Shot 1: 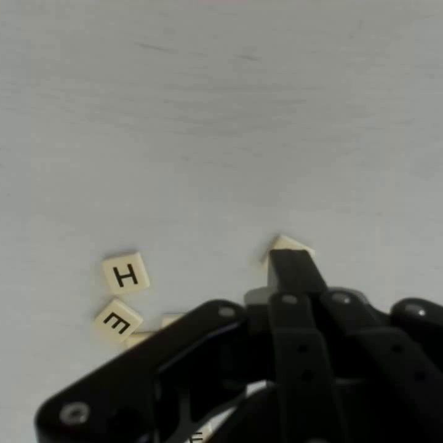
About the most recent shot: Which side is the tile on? left
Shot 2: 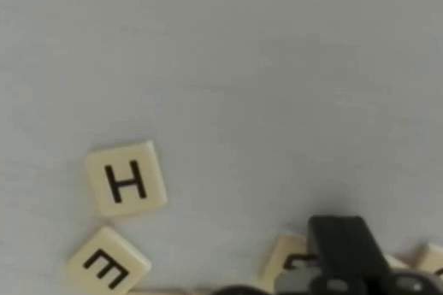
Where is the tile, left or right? left
